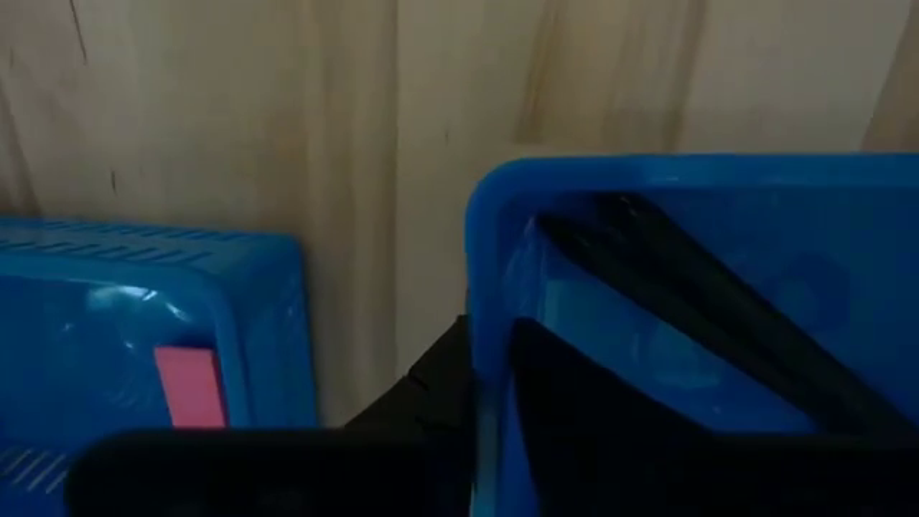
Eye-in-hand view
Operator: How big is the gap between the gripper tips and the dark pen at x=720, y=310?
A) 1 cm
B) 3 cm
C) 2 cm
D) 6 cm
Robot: D)
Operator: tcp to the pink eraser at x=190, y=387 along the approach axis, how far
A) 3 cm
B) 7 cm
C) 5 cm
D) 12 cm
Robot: A)
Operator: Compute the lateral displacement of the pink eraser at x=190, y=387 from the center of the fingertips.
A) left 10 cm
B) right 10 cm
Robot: A)
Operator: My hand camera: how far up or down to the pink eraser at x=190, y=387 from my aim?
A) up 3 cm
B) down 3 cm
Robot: B)
